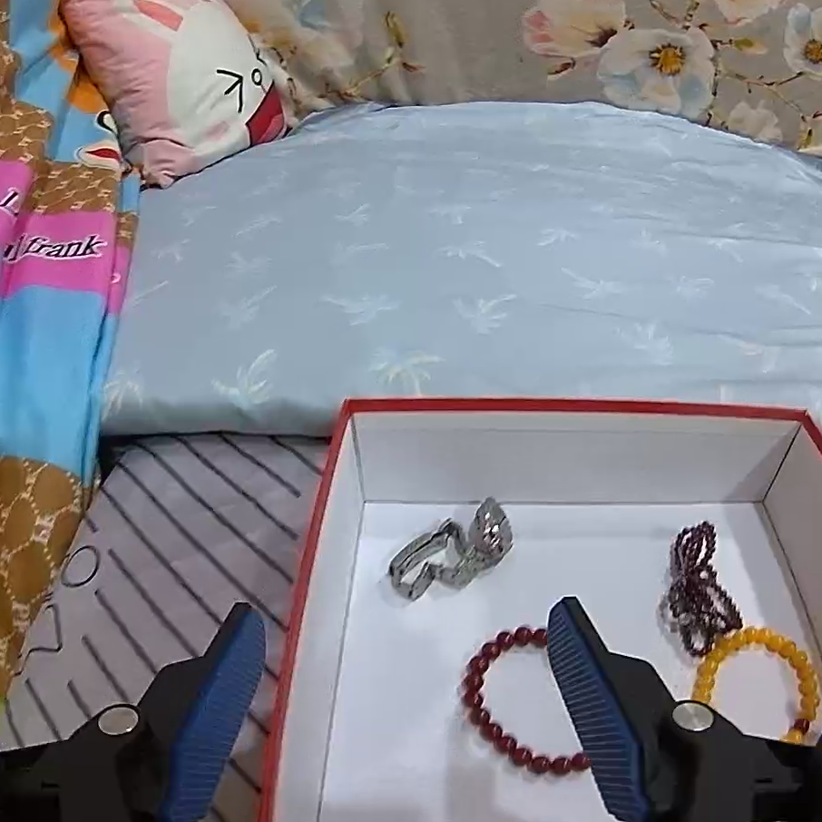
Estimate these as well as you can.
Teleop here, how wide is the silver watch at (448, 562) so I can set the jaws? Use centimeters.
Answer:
2.9 centimeters
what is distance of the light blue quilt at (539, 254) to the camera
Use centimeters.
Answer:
40.8 centimeters
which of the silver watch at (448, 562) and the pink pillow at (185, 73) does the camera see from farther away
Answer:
the pink pillow
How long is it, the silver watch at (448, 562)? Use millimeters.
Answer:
60 millimeters
